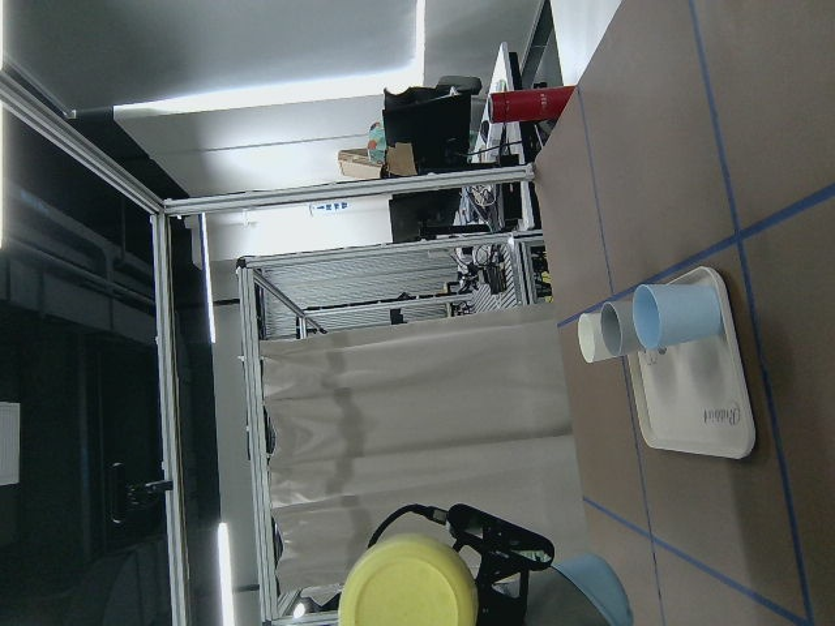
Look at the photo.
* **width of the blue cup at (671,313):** 6.6 centimeters.
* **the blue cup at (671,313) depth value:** 66.1 centimeters.
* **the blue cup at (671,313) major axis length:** 9.6 centimeters.
